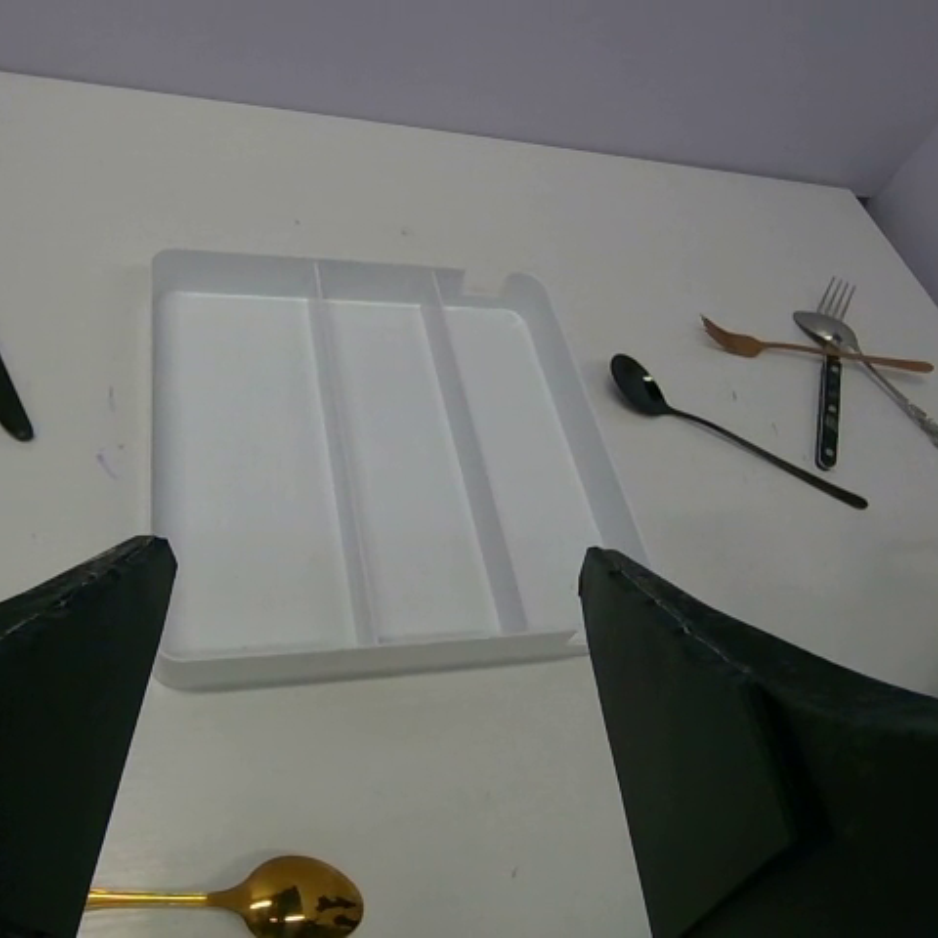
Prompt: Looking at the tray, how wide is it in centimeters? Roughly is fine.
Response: 27 centimeters

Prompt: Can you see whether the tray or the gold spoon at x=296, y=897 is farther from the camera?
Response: the tray

